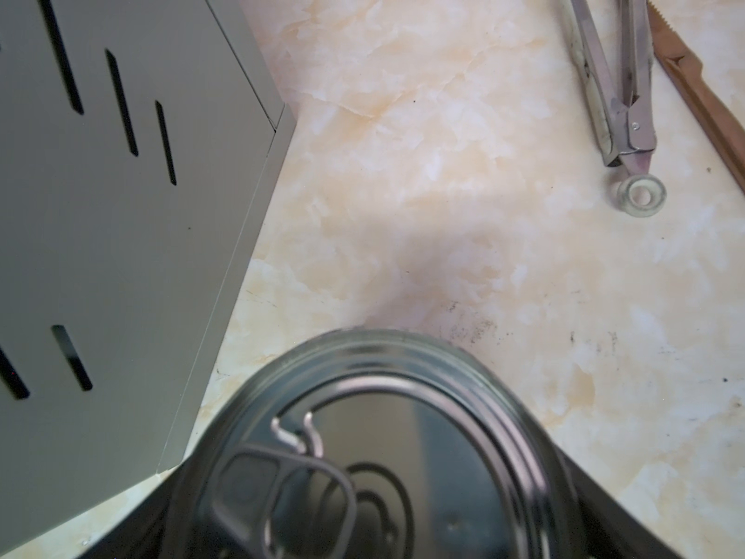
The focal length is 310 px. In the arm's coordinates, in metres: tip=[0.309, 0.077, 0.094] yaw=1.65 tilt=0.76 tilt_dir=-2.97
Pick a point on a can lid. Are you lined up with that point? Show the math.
Can lid: at (500, 497)
Where the gripper would land if lowered straight down: (384, 407)
Offset right in the picture ≈ 0.028 m
Offset up in the picture ≈ -0.002 m
Picture right, in the arm's axes = (cos(yaw), sin(yaw)) = (cos(1.65), sin(1.65)) = (-0.079, 0.997)
Picture up, in the arm's axes = (-sin(yaw), cos(yaw)) = (-0.997, -0.079)
Move = offset right × picture right + offset up × picture up = 0.028 × (-0.079, 0.997) + (-0.002) × (-0.997, -0.079) = (0.000, 0.028) m
Goal = tip + move = (0.309, 0.077) + (0.000, 0.028) = (0.309, 0.105) m
Length of the move = √(0.000² + 0.028²) = 0.028 m
Lined up (within 0.02 m)? 0.028 ≥ 0.02, so no
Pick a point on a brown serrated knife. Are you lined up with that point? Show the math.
Brown serrated knife: at (729, 138)
Where the gripper would land if lowered straight down: (384, 407)
Offset right in the picture ≈ 0.215 m
Offset up in the picture ≈ 0.145 m
Picture right, in the arm's axes = (cos(yaw), sin(yaw)) = (cos(1.65), sin(1.65)) = (-0.079, 0.997)
Picture up, in the arm's axes = (-sin(yaw), cos(yaw)) = (-0.997, -0.079)
Move = offset right × picture right + offset up × picture up = 0.215 × (-0.079, 0.997) + 0.145 × (-0.997, -0.079) = (-0.162, 0.203) m
Goal = tip + move = (0.309, 0.077) + (-0.162, 0.203) = (0.147, 0.280) m
Length of the move = √((-0.162)² + 0.203²) = 0.260 m
Lined up (within 0.02 m)? 0.260 ≥ 0.02, so no
